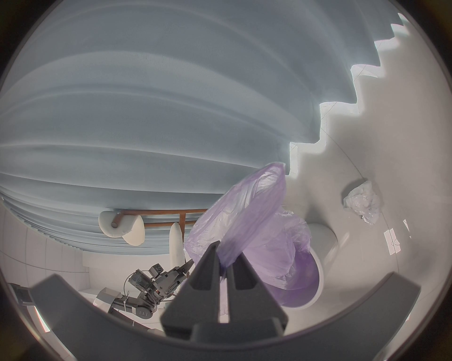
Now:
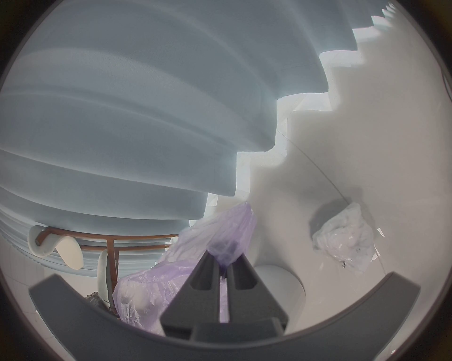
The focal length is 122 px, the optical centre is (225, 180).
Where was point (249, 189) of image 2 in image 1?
[299, 169]
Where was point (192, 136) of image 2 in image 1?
[264, 132]
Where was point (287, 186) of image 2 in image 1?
[327, 168]
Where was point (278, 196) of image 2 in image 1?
[320, 174]
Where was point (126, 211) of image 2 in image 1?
[207, 187]
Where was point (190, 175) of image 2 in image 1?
[265, 159]
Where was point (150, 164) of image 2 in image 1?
[244, 152]
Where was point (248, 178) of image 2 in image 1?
[298, 161]
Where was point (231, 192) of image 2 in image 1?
[286, 171]
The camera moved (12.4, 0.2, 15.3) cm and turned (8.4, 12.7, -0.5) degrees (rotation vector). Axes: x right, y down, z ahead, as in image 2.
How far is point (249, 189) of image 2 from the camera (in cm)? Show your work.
In image 1: (299, 169)
Lens distortion: too large to triangulate
Depth by eye ≈ 36.3 cm
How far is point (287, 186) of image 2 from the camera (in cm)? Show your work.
In image 1: (327, 168)
Lens distortion: too large to triangulate
Depth by eye ≈ 27.7 cm
